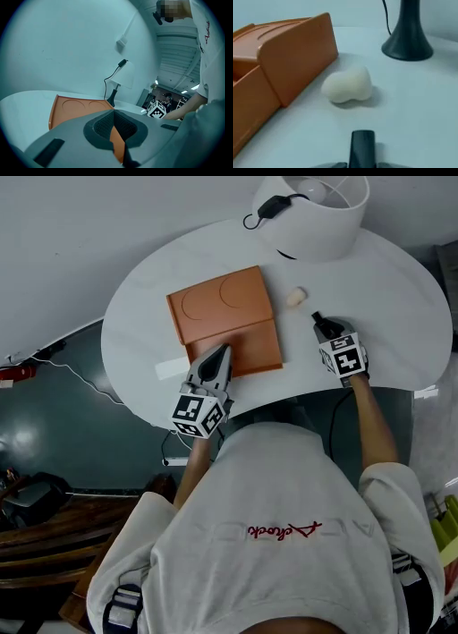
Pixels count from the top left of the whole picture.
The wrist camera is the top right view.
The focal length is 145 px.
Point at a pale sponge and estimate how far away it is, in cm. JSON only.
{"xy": [346, 84], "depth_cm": 15.0}
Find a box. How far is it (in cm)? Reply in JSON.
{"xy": [237, 91], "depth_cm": 11.4}
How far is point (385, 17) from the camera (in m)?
0.356
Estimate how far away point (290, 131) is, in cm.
14.4
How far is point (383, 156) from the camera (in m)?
0.117
